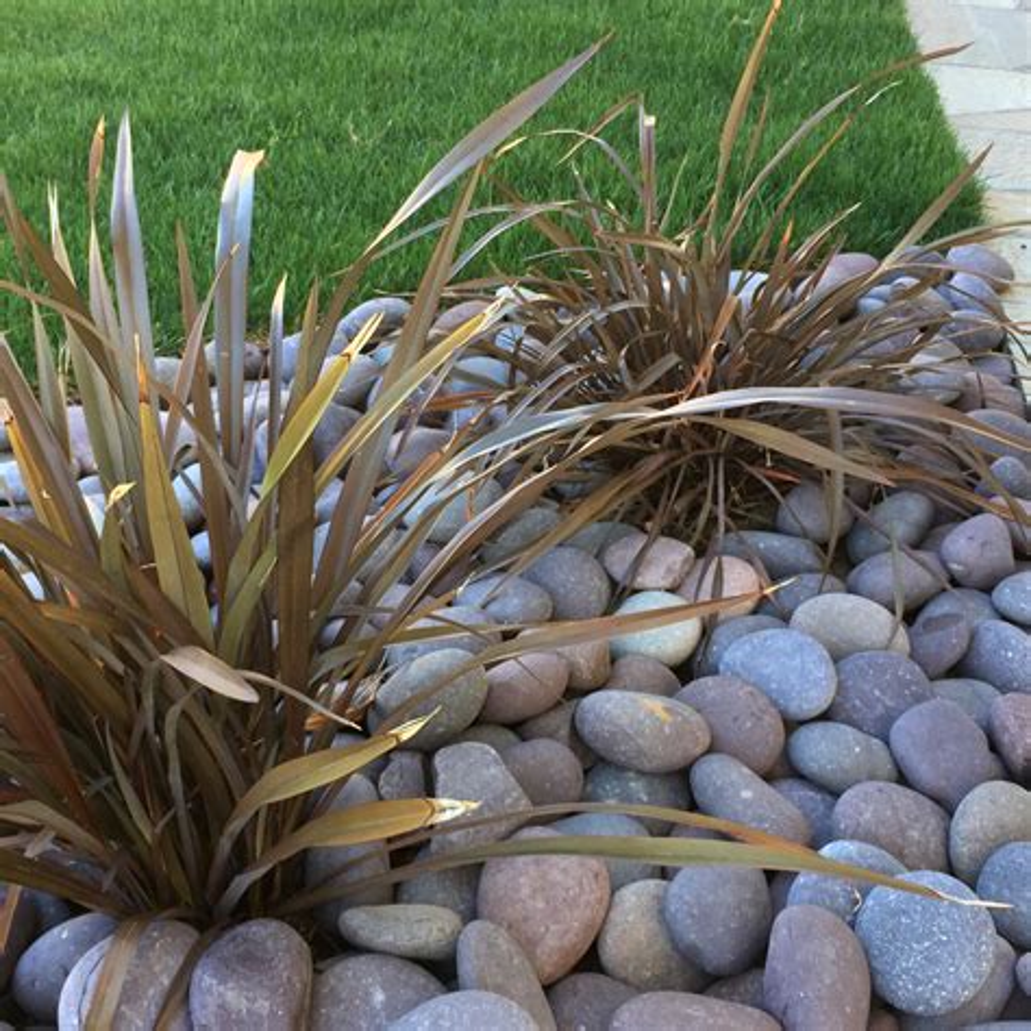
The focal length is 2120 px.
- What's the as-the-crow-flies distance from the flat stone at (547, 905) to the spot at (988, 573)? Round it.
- about 0.6 m
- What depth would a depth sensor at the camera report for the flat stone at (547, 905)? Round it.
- about 1.4 m
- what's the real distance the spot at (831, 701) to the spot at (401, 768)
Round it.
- about 0.3 m
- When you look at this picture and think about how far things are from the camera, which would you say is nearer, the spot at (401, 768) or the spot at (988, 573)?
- the spot at (401, 768)
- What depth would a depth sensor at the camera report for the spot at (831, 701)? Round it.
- about 1.6 m
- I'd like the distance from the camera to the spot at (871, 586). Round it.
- about 1.7 m
